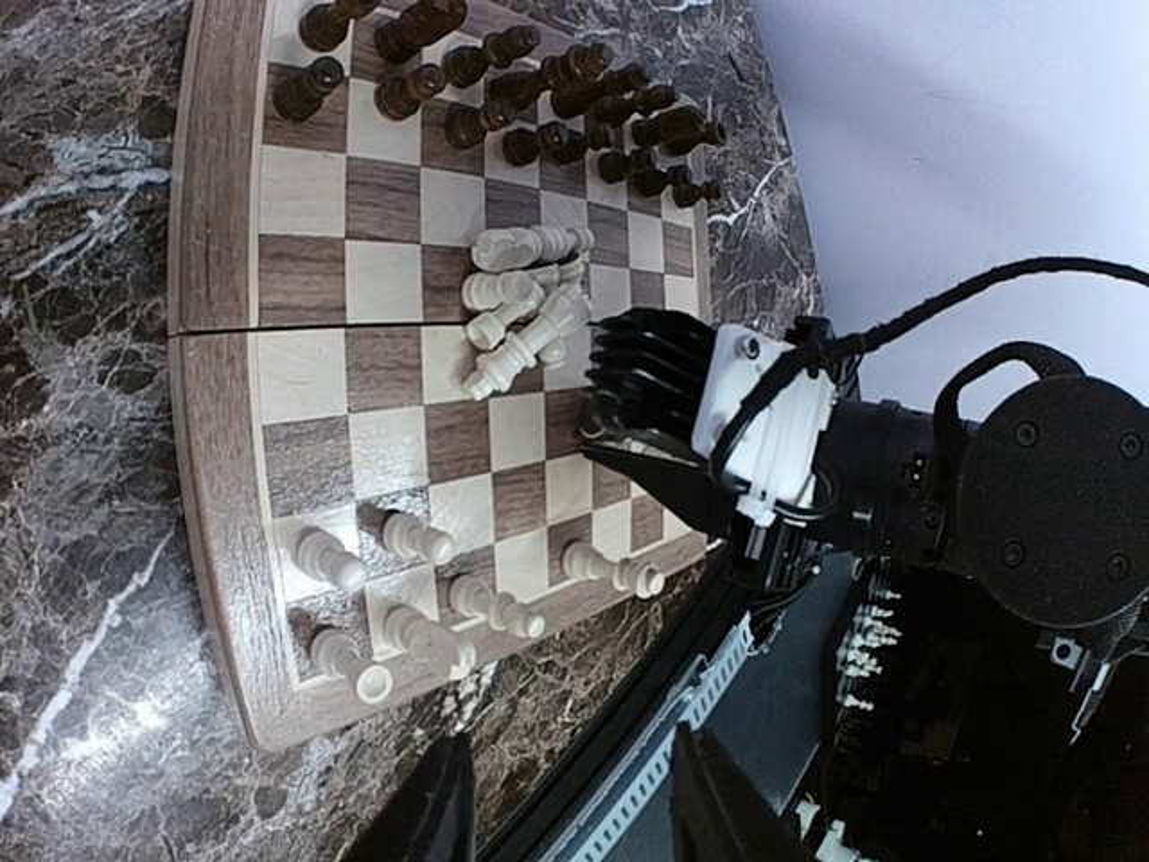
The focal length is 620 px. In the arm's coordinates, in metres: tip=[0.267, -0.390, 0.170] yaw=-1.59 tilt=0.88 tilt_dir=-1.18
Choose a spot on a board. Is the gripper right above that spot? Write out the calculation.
Board: pixel (320, 360)
Going straight down, the gripper lands at: (270, 579)
Offset right in the picture ≈ 0.023 m
Offset up in the picture ≈ 0.069 m
Picture right, in the arm's axes = (cos(yaw), sin(yaw)) = (cos(-1.59), sin(-1.59)) = (-0.019, -1.000)
Picture up, in the arm's axes = (-sin(yaw), cos(yaw)) = (1.000, -0.019)
Move = offset right * picture right + offset up * picture up = 0.023 * (-0.019, -1.000) + 0.069 * (1.000, -0.019) = (0.069, -0.024) m
Target = tip + move = (0.267, -0.390) + (0.069, -0.024) = (0.336, -0.414) m
Distance to move = sqrt(0.069^2 + (-0.024)^2) = 0.073 m
Lined up (within 0.02 m)? 0.073 >= 0.02, so no
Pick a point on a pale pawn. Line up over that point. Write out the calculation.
Pale pawn: pixel (473, 597)
Going straight down, the gripper lands at: (270, 579)
Offset right in the picture ≈ 0.075 m
Offset up in the picture ≈ -0.022 m
Picture right, in the arm's axes = (cos(yaw), sin(yaw)) = (cos(-1.59), sin(-1.59)) = (-0.019, -1.000)
Picture up, in the arm's axes = (-sin(yaw), cos(yaw)) = (1.000, -0.019)
Move = offset right * picture right + offset up * picture up = 0.075 * (-0.019, -1.000) + (-0.022) * (1.000, -0.019) = (-0.023, -0.075) m
Target = tip + move = (0.267, -0.390) + (-0.023, -0.075) = (0.244, -0.465) m
Distance to move = sqrt((-0.023)^2 + (-0.075)^2) = 0.078 m
Already lined up (within 0.02 m)? 0.078 >= 0.02, so no
